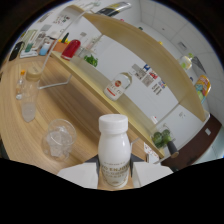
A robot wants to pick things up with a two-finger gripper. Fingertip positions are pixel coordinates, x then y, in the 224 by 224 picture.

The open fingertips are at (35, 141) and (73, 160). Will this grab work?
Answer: No

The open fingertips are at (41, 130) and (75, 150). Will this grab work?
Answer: Yes

